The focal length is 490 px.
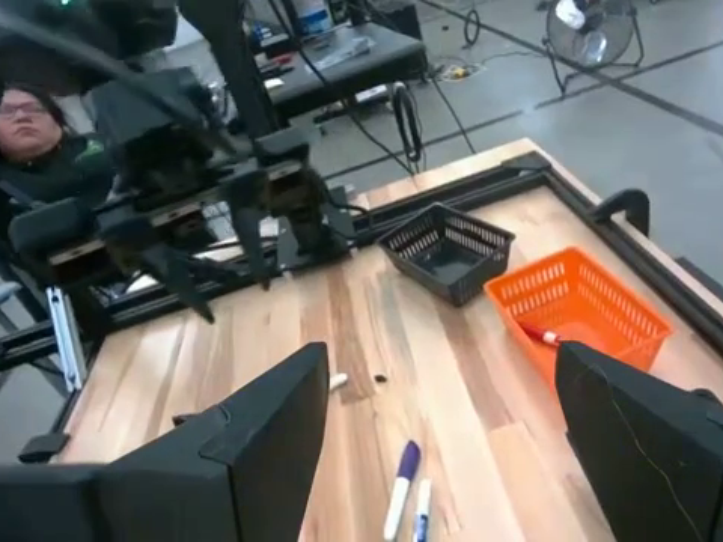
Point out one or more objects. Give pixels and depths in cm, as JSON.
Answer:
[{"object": "person", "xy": [15, 122], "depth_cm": 138.1}]

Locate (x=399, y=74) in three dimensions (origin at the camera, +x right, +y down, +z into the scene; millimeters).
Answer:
(90, -454, 1125)

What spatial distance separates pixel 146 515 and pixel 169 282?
29.4 cm

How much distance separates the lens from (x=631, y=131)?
2457 millimetres

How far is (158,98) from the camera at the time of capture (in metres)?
0.278

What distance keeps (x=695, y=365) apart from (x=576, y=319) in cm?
11.7

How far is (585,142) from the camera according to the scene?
8.269 ft

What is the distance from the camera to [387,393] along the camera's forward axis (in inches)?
20.13

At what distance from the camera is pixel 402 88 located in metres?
1.494

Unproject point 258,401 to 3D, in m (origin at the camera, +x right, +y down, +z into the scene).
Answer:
(-0.016, 0.020, 0.078)

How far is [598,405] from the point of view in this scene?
84 millimetres

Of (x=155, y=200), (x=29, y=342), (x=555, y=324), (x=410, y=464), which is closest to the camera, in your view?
(x=155, y=200)

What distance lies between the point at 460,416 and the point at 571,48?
11.110 feet

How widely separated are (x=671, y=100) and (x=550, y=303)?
9.013 ft

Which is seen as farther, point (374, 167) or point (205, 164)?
point (374, 167)

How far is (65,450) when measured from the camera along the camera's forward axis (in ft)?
1.971

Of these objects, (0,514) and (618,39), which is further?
(618,39)

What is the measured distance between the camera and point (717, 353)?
1.383ft
